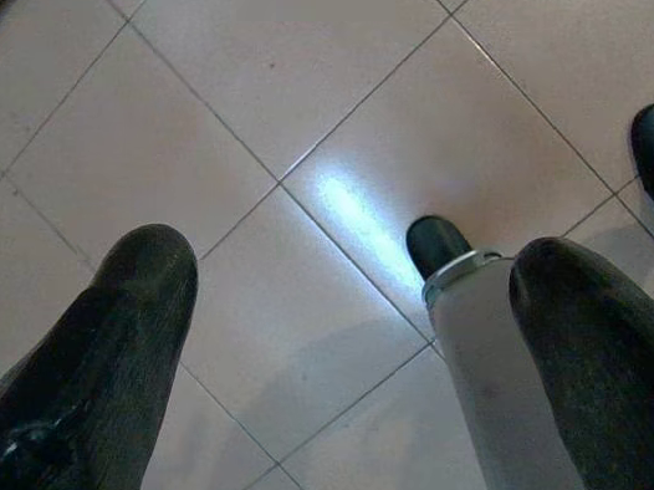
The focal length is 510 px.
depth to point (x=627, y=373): 0.067 metres
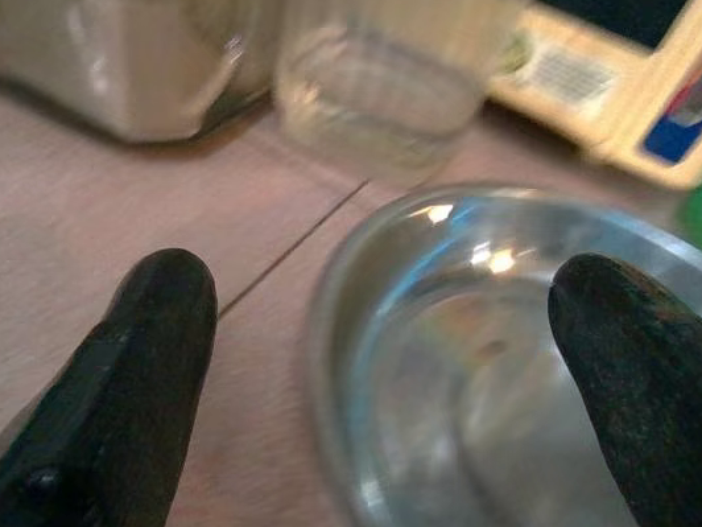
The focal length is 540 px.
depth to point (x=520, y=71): 0.232 metres
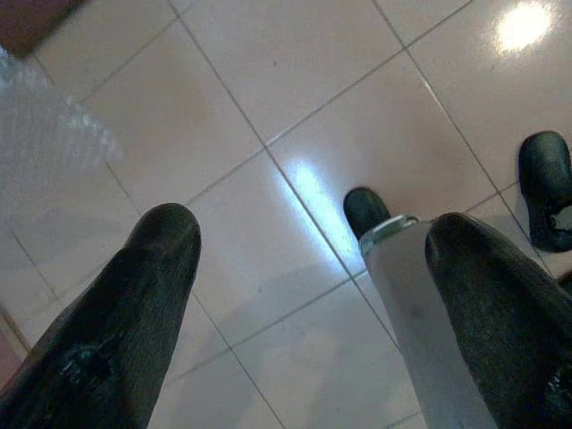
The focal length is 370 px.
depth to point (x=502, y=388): 0.070 metres
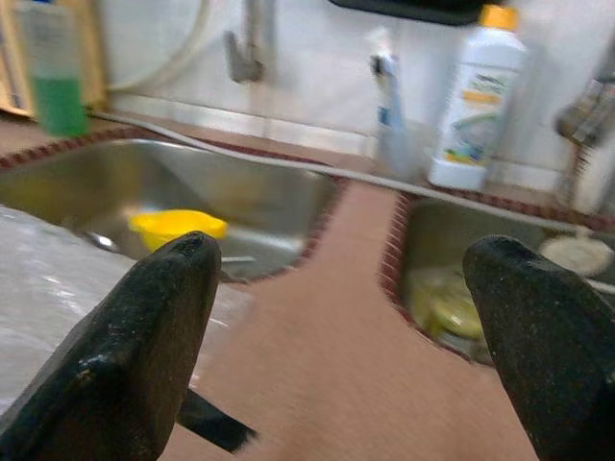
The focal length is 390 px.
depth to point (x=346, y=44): 0.581 metres
